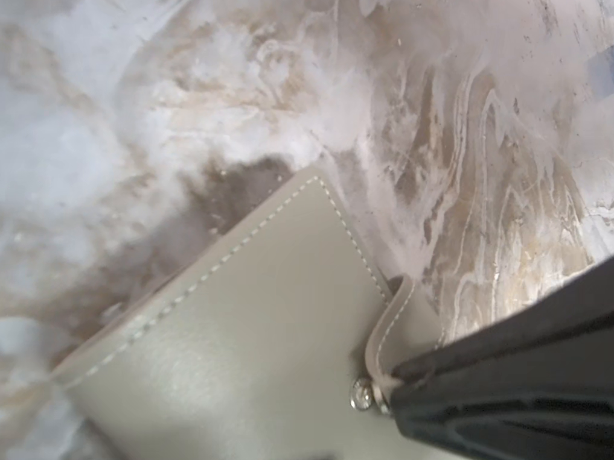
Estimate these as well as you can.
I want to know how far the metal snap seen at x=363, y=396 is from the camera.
9.9cm
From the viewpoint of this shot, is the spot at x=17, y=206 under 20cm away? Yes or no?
Yes
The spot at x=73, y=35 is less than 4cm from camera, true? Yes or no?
No
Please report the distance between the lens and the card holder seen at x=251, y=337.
8.7cm
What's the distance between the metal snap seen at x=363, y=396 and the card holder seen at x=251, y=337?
3.4cm
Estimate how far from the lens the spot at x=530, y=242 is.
20.3cm
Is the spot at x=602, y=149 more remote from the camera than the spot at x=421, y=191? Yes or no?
Yes
